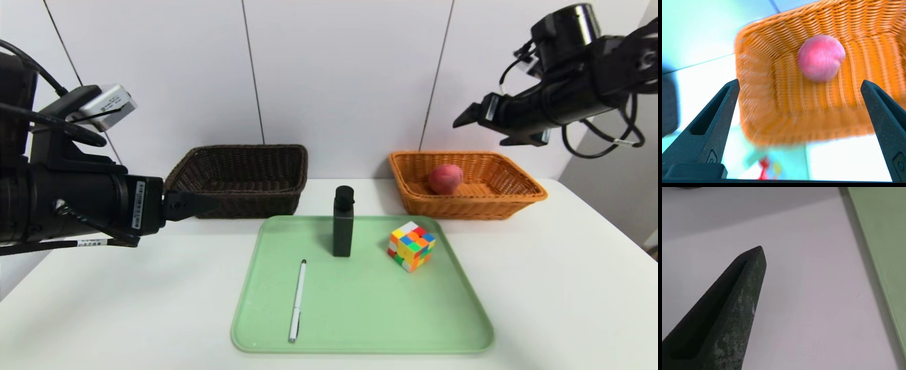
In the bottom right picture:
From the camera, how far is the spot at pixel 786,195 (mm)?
About 353 millimetres.
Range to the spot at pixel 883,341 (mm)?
It's about 303 millimetres away.
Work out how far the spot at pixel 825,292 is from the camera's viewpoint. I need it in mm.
Roughly 322 millimetres from the viewpoint.
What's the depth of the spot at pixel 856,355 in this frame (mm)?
The camera is 304 millimetres from the spot at pixel 856,355.
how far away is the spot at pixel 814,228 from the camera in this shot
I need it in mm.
Estimated at 340 millimetres.
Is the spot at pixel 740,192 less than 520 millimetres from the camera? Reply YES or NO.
YES
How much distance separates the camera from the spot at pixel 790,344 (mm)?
Looks like 314 millimetres.
